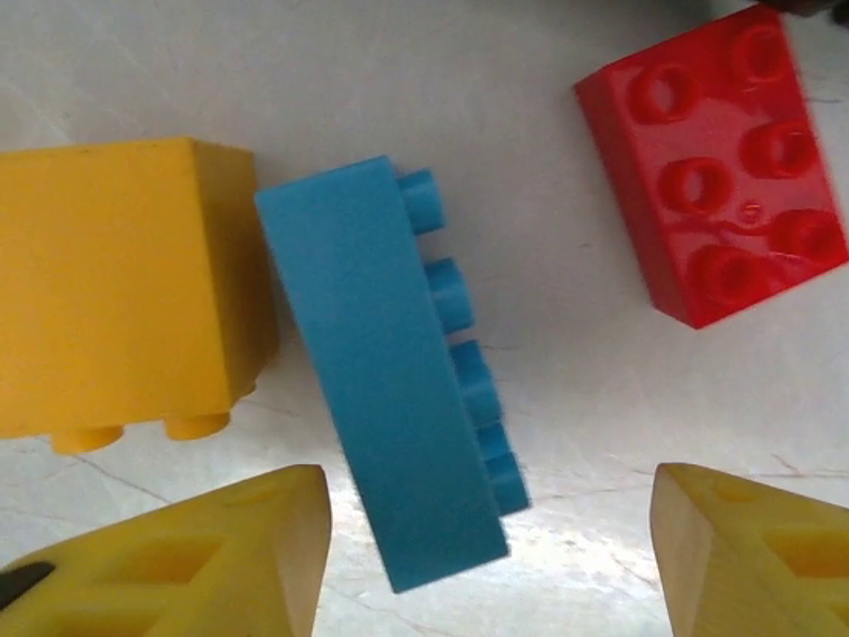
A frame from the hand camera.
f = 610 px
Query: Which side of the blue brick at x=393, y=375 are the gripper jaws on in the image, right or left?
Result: right
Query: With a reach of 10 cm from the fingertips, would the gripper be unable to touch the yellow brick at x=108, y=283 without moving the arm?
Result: No.
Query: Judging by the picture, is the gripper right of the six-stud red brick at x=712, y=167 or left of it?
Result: left
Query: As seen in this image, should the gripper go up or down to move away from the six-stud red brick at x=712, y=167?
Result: down
